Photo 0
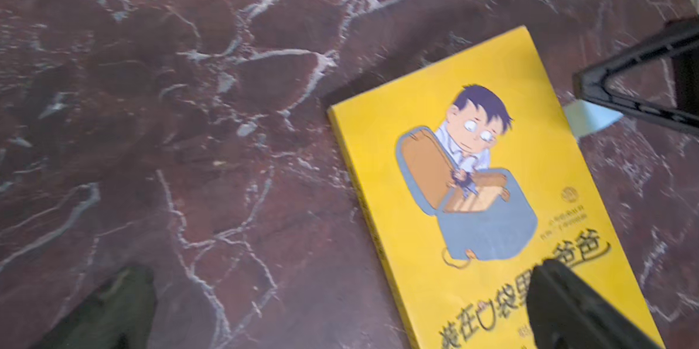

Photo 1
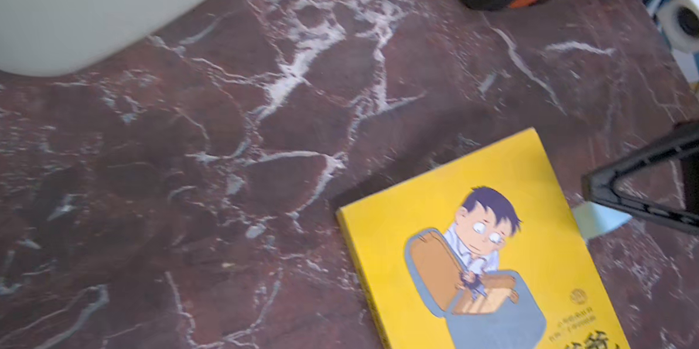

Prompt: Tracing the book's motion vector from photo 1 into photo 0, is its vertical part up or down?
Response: up

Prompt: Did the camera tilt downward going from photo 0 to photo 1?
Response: no

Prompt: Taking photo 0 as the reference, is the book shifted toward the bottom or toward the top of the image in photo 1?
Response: toward the bottom

